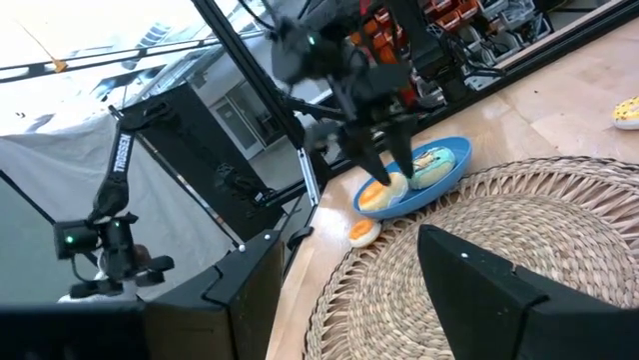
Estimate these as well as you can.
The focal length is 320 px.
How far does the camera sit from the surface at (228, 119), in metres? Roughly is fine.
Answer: approximately 4.4 m
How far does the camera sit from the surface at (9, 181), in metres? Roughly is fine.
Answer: approximately 1.8 m
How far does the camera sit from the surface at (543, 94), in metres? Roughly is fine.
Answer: approximately 0.5 m
